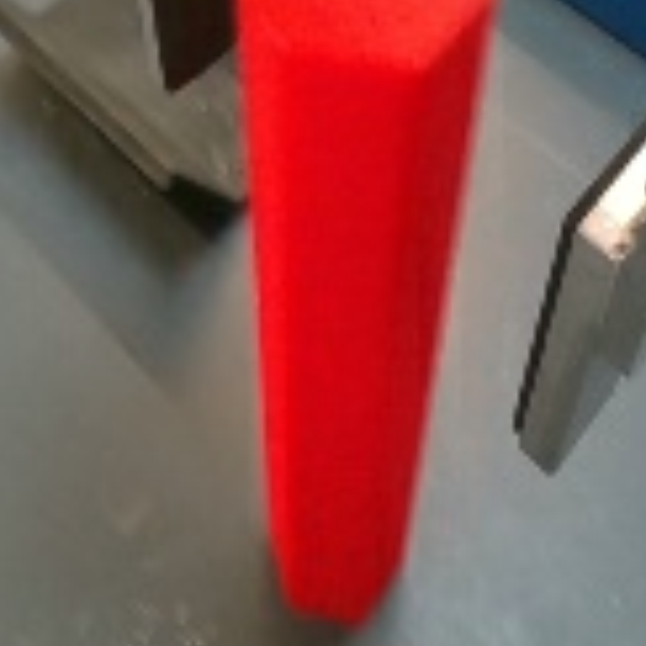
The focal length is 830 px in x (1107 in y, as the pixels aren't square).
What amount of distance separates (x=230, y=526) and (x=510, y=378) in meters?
0.099

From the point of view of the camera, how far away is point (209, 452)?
25.9 cm

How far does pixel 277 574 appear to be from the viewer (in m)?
0.240

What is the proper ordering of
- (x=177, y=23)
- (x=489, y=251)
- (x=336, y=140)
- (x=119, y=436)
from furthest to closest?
(x=489, y=251) > (x=119, y=436) > (x=177, y=23) > (x=336, y=140)

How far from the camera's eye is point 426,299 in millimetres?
162

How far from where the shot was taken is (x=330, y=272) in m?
0.146

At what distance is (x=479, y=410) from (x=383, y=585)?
6.0cm

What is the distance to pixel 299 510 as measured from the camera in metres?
0.197

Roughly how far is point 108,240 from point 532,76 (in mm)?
177

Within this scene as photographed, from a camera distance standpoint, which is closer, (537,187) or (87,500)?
(87,500)

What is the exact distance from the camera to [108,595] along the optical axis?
23.7cm

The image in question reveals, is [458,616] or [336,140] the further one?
[458,616]

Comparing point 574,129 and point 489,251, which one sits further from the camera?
point 574,129

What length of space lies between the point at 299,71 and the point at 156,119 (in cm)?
20.8

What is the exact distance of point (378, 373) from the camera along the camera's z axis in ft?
0.527

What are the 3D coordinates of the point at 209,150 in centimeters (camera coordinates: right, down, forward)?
(-4.3, -4.8, 31.2)

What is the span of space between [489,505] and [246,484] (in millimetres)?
75

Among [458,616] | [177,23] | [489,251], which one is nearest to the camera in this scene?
[177,23]

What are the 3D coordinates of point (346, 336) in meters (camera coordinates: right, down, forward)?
(0.005, 0.002, 0.156)

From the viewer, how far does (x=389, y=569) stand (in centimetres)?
22.8

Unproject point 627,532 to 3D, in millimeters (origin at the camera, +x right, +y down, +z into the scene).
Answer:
(92, 48, 248)

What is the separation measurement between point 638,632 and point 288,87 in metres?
0.172

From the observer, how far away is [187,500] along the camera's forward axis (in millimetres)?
252
